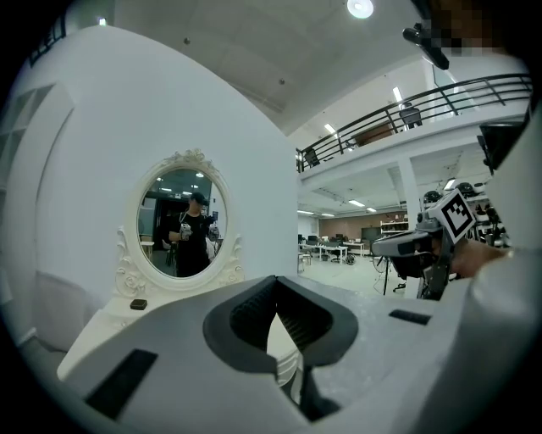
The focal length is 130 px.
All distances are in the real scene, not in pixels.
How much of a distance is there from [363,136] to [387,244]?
11.181ft

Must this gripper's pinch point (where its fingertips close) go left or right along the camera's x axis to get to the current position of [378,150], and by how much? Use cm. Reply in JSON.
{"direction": "right", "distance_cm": 190.0}

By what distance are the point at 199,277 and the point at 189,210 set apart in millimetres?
344

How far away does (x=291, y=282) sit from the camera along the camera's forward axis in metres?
0.089

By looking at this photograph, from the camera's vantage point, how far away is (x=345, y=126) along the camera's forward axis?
2.516 m

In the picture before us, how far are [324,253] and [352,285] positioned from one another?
3073 millimetres

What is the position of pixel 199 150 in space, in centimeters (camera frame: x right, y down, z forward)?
(-38.9, -34.2, 58.2)

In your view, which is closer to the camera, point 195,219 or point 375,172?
point 195,219

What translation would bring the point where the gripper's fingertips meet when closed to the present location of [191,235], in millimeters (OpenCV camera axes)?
(-420, 50, 473)

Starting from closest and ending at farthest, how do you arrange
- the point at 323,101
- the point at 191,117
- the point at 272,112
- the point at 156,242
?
the point at 156,242 → the point at 191,117 → the point at 323,101 → the point at 272,112

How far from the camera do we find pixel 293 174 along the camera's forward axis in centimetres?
109.6

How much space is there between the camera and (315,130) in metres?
4.751

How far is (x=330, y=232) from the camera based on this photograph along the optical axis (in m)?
6.136

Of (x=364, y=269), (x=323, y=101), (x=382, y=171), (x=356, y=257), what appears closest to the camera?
(x=382, y=171)

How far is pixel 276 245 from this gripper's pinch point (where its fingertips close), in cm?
80.0

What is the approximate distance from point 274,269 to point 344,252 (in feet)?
18.968

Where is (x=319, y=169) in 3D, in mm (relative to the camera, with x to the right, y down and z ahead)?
(1176, -1151, 3001)

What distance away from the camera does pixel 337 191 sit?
4.052 metres

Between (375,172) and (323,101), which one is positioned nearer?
(375,172)

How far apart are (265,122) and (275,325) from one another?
1.399m

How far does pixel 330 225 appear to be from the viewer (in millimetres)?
6126

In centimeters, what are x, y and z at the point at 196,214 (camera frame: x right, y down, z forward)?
(-39.5, -0.4, 60.9)

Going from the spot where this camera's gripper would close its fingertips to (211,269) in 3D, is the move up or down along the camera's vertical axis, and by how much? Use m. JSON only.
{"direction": "down", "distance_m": 0.232}

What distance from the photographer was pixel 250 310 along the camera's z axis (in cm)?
6.8

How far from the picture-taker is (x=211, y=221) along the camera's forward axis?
64.6 centimetres

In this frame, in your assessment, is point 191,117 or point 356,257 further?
point 356,257

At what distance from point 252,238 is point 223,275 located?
0.915 ft
